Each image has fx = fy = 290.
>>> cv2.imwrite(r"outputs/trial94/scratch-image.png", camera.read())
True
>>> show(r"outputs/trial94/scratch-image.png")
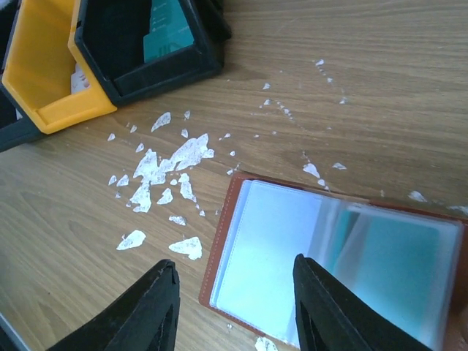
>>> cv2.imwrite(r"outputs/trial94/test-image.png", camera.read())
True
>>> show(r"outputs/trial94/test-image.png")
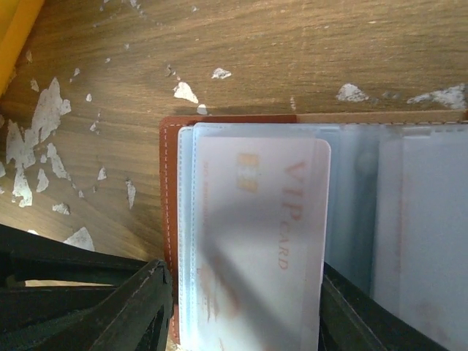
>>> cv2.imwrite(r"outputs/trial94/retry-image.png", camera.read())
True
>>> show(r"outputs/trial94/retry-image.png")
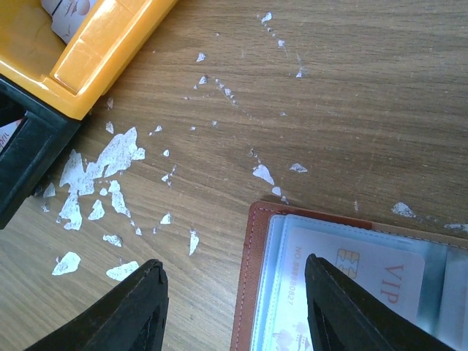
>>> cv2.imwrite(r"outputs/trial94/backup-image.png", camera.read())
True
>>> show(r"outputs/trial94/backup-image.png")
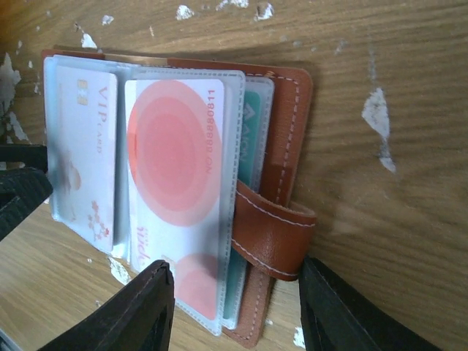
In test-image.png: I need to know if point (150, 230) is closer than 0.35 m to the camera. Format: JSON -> {"answer": true}
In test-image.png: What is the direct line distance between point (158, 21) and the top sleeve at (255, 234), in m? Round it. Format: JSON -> {"answer_m": 0.10}
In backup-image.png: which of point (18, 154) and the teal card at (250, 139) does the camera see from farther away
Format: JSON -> {"answer": "point (18, 154)"}
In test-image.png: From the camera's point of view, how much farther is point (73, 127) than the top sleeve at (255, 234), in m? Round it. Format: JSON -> {"answer_m": 0.08}
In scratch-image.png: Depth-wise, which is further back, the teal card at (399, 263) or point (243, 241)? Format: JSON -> {"answer": "point (243, 241)"}
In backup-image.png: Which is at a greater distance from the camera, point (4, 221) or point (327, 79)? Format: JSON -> {"answer": "point (4, 221)"}
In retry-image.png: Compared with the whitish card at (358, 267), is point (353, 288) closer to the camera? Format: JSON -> {"answer": true}
